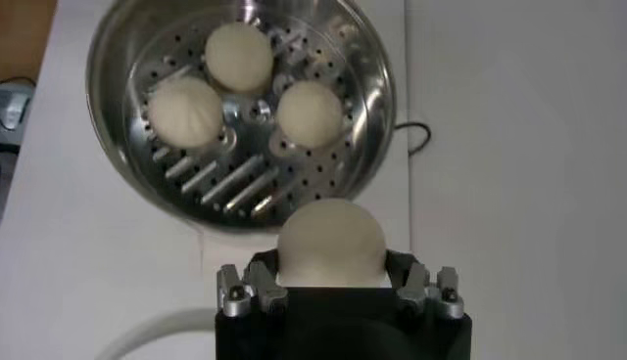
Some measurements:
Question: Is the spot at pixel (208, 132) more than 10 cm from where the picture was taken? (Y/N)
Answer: Y

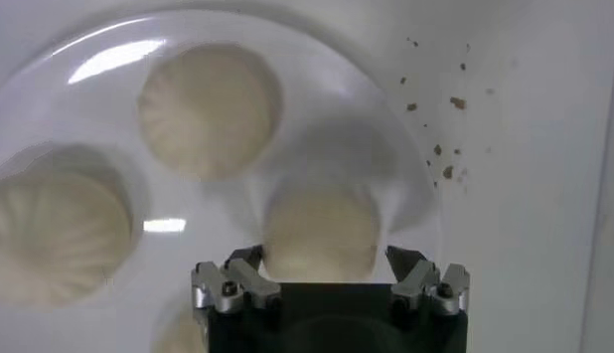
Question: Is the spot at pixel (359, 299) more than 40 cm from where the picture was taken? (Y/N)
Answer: N

